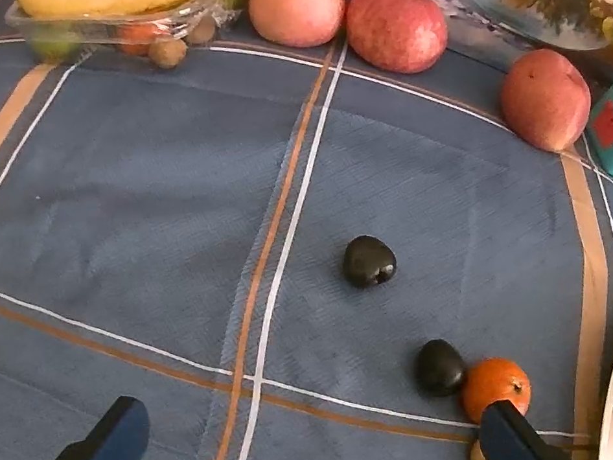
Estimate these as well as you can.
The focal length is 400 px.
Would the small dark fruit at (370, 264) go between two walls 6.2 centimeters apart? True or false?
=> True
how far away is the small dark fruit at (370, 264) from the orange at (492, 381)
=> 8.1 centimeters
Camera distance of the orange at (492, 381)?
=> 16.6 centimeters
